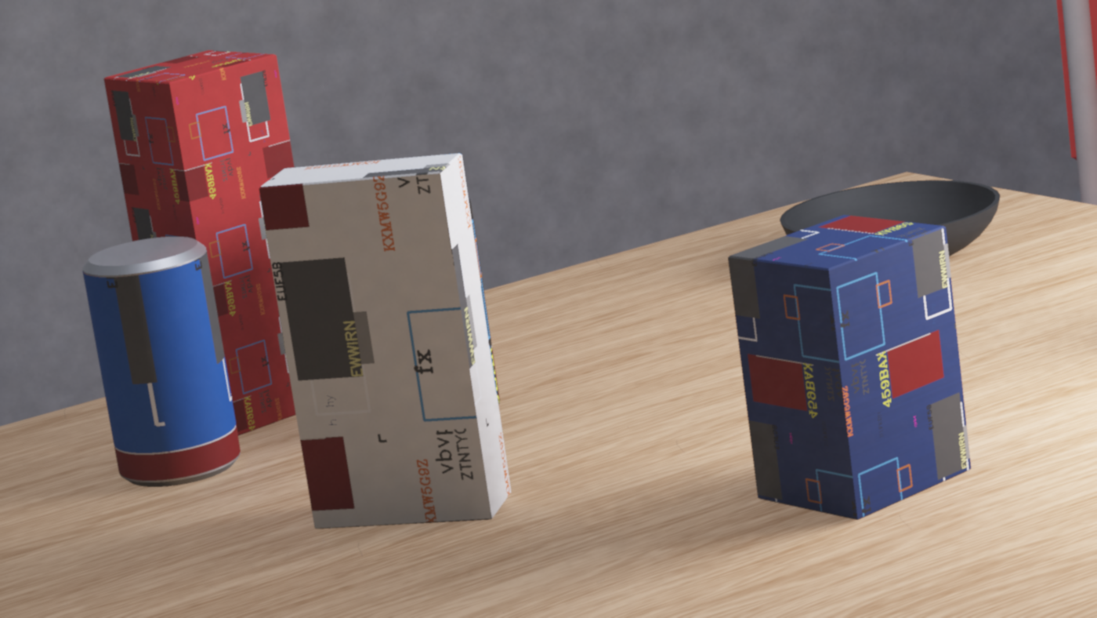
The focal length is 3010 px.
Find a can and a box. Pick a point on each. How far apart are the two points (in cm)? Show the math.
Can: at (161, 361), depth ≈ 157.6 cm
Box: at (850, 364), depth ≈ 138.0 cm
Offset in the image plane ≈ 34.1 cm
Depth offset = 157.6 − 138.0 = 19.6 cm
Straight-line distance = √(offset in the image plane² + depth offset²) = √(34.1² + 19.6²) = 39.3 cm
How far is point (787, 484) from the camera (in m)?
1.425
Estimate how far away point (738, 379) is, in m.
1.646
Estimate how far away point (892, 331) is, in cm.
139.6
